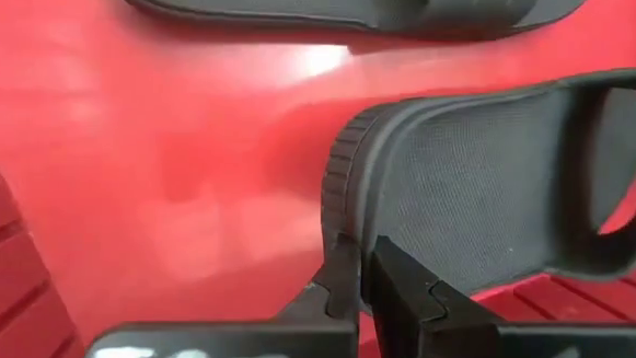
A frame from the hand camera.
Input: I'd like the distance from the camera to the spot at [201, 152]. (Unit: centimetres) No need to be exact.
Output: approx. 19 cm
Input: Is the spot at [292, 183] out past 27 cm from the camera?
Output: no
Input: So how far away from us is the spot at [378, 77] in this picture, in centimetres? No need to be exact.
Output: approx. 20 cm
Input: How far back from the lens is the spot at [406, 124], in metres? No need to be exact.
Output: approx. 0.11 m
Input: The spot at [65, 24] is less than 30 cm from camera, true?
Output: yes
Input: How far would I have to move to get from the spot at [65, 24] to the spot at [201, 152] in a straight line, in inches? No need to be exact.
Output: approx. 3 in
